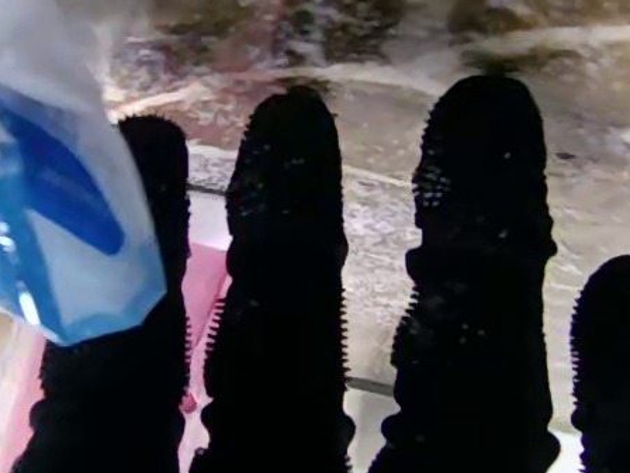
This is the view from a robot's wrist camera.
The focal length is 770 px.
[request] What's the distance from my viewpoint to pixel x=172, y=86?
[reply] Pixel x=172, y=86 is at a depth of 0.144 m.
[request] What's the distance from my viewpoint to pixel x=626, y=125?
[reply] Pixel x=626, y=125 is at a depth of 0.123 m.
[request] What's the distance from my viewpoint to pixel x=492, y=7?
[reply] Pixel x=492, y=7 is at a depth of 0.100 m.
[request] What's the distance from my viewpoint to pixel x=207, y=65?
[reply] Pixel x=207, y=65 is at a depth of 0.133 m.
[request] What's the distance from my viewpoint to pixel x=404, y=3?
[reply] Pixel x=404, y=3 is at a depth of 0.103 m.
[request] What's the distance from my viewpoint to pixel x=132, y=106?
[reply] Pixel x=132, y=106 is at a depth of 0.157 m.
